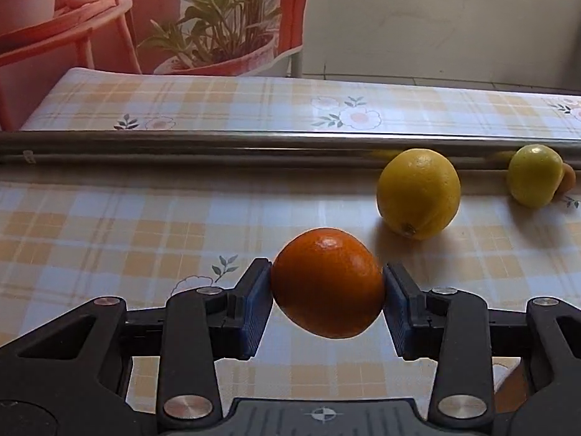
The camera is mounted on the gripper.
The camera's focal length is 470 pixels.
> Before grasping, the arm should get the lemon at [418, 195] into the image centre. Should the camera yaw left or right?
right
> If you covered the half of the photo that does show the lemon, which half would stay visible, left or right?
left
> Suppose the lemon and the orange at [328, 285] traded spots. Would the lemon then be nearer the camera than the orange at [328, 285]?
yes
